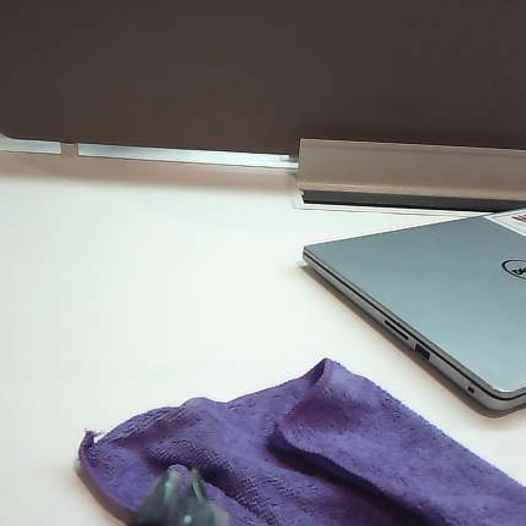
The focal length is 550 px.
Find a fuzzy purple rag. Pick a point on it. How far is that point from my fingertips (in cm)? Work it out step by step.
Where the fingertips would meet: at (182, 495), depth ≈ 9.5 cm
Fuzzy purple rag: at (327, 472), depth ≈ 29.3 cm
Ahead = object depth − fingertip depth = 29.3 − 9.5 = 19.8 cm
Right of the fingertips ≈ 5.7 cm
Down from the fingertips ≈ 6.7 cm
Distance = √(ahead² + right² + down²) = √(19.8² + 5.7² + 6.7²) = 21.7 cm
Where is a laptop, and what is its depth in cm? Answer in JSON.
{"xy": [500, 297], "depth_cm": 44.7}
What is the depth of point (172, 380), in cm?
36.5
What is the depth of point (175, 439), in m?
0.297
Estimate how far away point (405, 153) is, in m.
0.734
